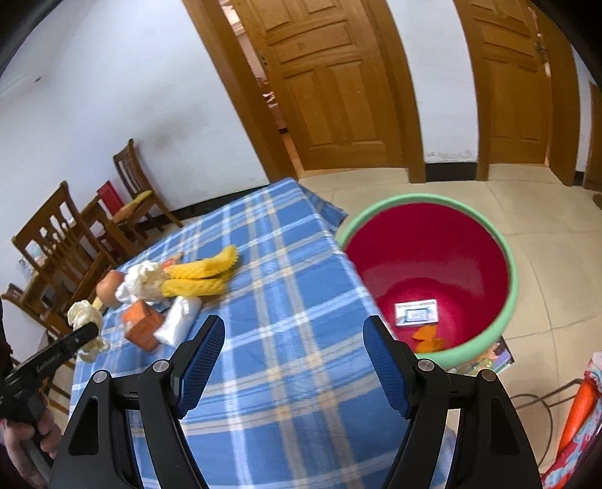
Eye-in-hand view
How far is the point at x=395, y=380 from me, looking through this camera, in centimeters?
7.1 cm

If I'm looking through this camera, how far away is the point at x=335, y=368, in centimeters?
17.5 cm

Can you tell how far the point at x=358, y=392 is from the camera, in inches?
6.0 in

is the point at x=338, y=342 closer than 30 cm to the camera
yes

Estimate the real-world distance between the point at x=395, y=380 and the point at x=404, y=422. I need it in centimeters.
10.0 cm

